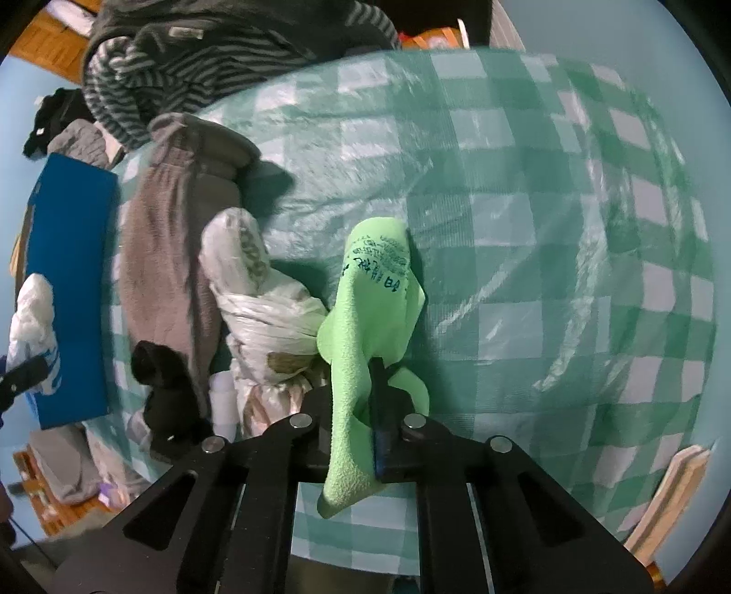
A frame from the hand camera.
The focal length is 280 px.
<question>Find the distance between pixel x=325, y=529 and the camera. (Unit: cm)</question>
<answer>14.9 cm</answer>
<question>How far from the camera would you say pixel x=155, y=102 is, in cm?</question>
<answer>32.7 cm</answer>
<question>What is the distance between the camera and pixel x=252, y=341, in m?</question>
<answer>0.122 m</answer>
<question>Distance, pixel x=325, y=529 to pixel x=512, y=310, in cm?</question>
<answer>19.1 cm</answer>
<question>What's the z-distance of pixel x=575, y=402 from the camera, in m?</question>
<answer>0.111 m</answer>
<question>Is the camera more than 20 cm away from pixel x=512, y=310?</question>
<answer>no</answer>
